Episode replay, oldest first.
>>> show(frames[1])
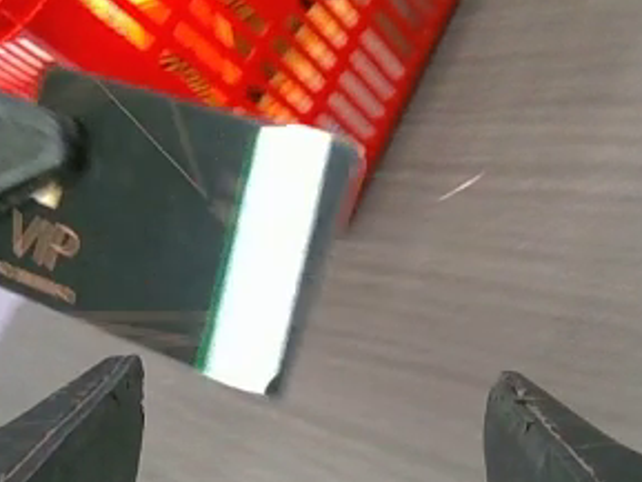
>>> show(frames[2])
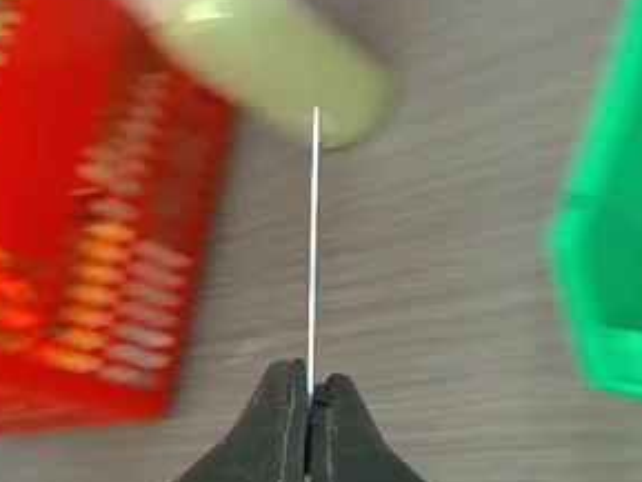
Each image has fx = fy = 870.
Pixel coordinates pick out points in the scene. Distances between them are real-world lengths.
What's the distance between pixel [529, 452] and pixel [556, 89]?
Around 18.7 cm.

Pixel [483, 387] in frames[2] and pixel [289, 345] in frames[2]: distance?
Approximately 14.5 cm.

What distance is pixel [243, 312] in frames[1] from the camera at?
About 17.5 cm from the camera.

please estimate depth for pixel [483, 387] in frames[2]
It's roughly 40.1 cm from the lens.

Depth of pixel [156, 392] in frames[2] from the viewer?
Somewhere near 55.9 cm.

